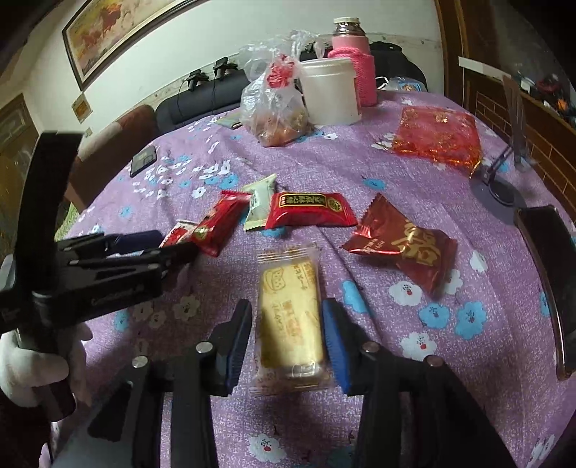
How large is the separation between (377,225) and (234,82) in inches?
56.23

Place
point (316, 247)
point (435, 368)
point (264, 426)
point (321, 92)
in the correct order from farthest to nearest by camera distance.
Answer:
point (321, 92)
point (316, 247)
point (264, 426)
point (435, 368)

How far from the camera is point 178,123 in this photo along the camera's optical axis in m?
1.247

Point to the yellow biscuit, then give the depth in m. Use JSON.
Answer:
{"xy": [289, 317], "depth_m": 0.118}

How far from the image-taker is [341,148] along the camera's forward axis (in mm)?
238

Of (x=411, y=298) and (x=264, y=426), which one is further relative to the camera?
(x=411, y=298)

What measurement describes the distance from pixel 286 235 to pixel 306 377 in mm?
105

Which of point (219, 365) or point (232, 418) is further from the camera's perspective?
point (232, 418)

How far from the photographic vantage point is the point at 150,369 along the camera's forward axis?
0.061 metres

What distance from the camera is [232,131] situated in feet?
1.242

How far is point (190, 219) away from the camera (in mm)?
216

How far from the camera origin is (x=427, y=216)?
147 millimetres

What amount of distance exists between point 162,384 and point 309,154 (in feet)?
0.826

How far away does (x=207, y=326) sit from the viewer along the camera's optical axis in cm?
13.8

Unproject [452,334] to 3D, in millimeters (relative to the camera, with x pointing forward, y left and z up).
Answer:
(93, -97, -49)

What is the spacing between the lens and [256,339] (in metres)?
0.117

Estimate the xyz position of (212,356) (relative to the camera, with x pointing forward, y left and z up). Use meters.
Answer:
(0.073, 0.027, -0.041)

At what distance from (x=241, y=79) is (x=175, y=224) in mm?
1324
